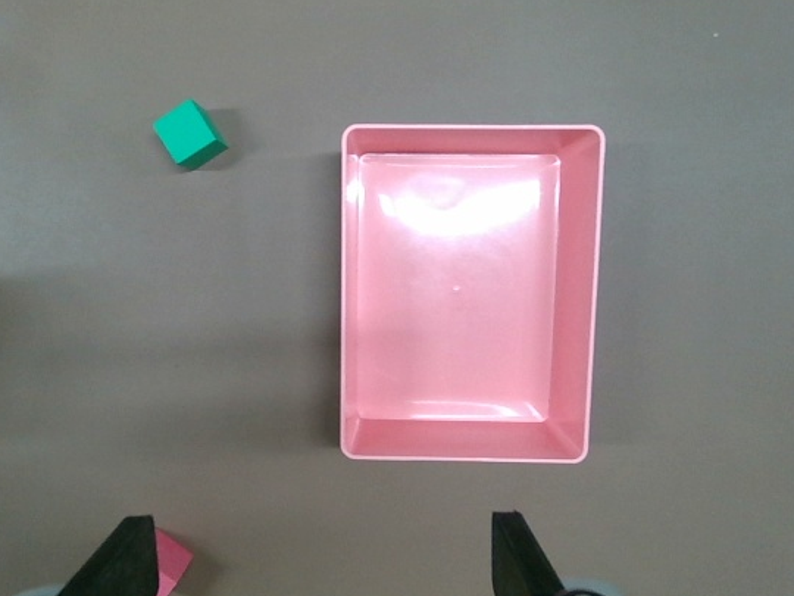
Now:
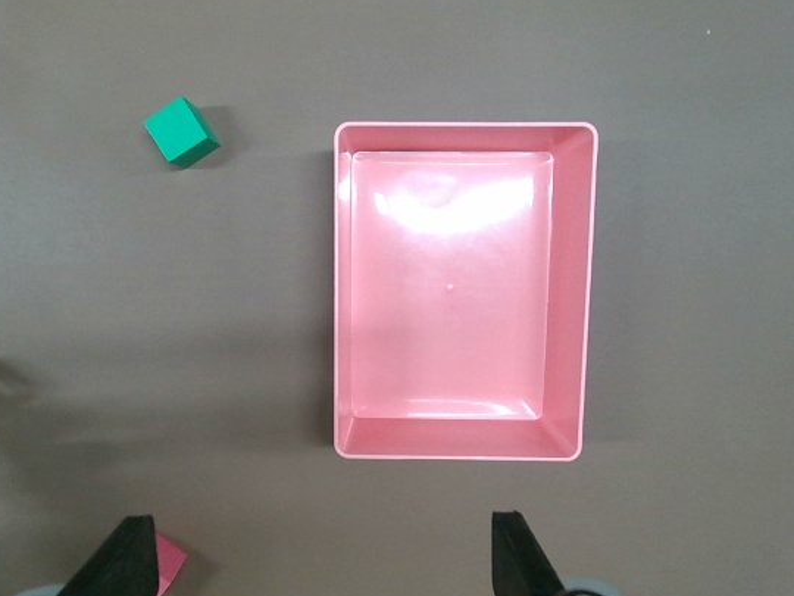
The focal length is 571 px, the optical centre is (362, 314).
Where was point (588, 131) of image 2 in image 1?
[595, 134]
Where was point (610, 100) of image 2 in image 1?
[617, 103]
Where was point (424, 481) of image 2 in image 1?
[429, 483]
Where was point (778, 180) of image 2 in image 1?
[785, 183]
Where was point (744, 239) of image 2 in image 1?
[751, 241]
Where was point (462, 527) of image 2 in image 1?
[467, 529]
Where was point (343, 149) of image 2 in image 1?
[350, 151]
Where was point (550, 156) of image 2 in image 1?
[557, 159]
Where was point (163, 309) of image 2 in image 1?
[171, 310]
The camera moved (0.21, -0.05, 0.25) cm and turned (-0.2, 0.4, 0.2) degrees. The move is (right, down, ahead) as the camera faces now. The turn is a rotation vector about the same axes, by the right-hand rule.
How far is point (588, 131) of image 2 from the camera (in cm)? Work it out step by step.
Same point in image 1: (595, 134)
Lens distortion: small
With the camera's turn undone = (595, 134) rotated by (0.2, -0.4, -0.2) degrees = (590, 132)
Parallax in x = 590 - 588 = 2 px, too small to triangulate
Depth by eye ≈ 51.5 cm
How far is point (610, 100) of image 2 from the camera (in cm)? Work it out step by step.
Same point in image 1: (617, 103)
Lens distortion: small
With the camera's turn undone = (617, 103) rotated by (0.2, -0.4, -0.2) degrees = (612, 101)
Parallax in x = 612 - 610 = 2 px, too small to triangulate
Depth by eye ≈ 59.7 cm
